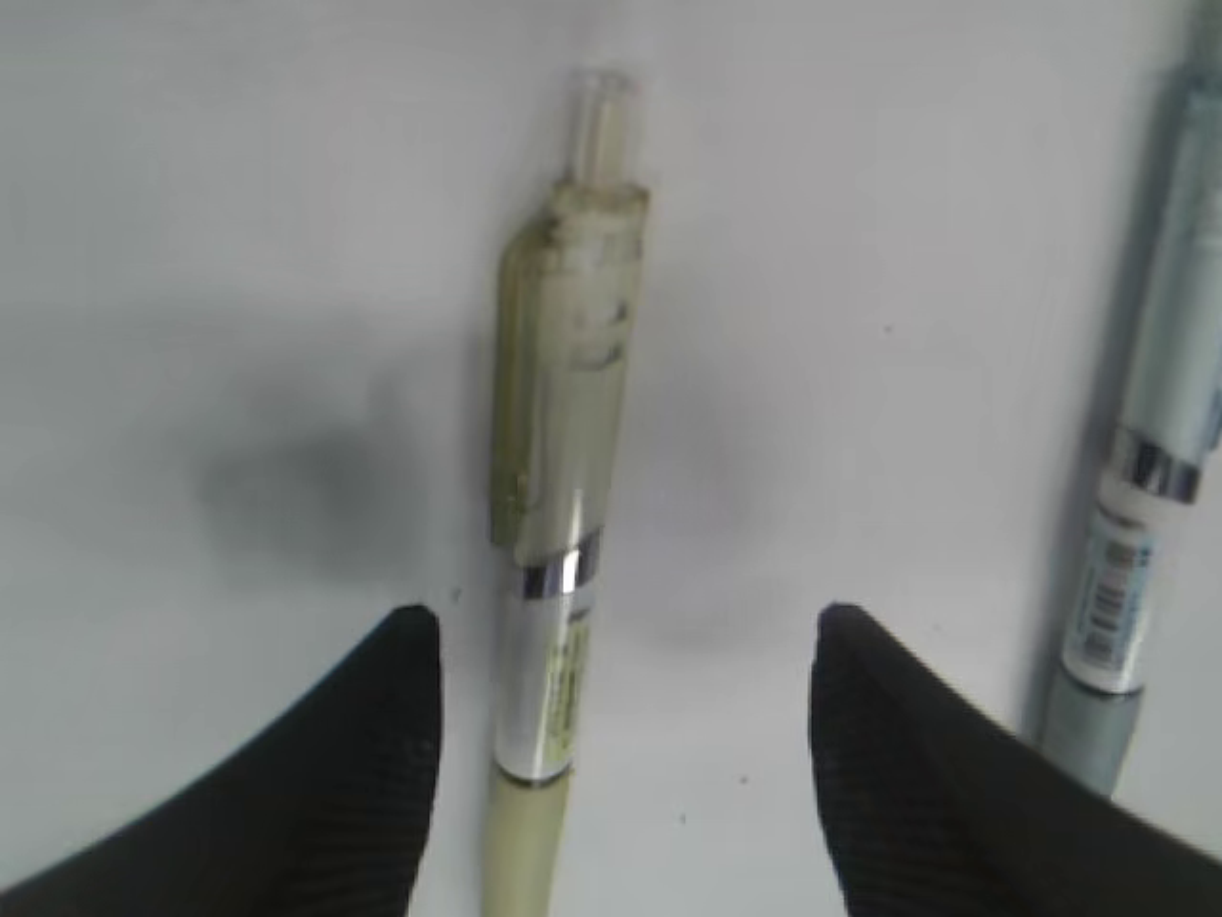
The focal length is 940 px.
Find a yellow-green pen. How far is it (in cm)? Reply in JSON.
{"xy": [564, 442], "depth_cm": 11.2}
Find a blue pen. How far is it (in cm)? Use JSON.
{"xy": [1154, 499], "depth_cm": 12.2}
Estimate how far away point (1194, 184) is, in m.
0.111
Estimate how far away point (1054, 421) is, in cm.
12.7
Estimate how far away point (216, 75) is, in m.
0.098
